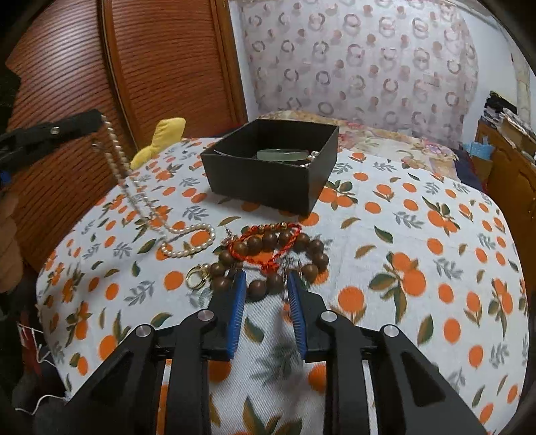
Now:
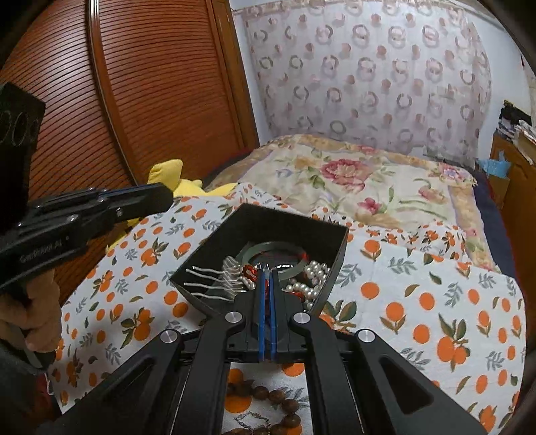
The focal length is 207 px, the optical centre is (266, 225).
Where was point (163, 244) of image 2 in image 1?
[177, 165]
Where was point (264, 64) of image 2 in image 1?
[256, 47]
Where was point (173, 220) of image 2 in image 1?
[184, 152]
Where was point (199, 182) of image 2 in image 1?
hidden
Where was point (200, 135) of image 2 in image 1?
[196, 106]
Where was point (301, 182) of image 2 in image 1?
hidden
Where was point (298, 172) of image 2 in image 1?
hidden
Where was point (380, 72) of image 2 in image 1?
[369, 58]
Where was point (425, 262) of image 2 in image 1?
[403, 167]
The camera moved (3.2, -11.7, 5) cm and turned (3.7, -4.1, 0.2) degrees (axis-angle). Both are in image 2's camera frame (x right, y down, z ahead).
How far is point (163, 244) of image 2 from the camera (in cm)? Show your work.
In image 1: (177, 165)
Lens distortion: too large to triangulate
Estimated depth ≈ 30.8 cm
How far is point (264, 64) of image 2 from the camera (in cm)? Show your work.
In image 1: (256, 47)
Lens distortion: too large to triangulate
Estimated depth ≈ 160.0 cm
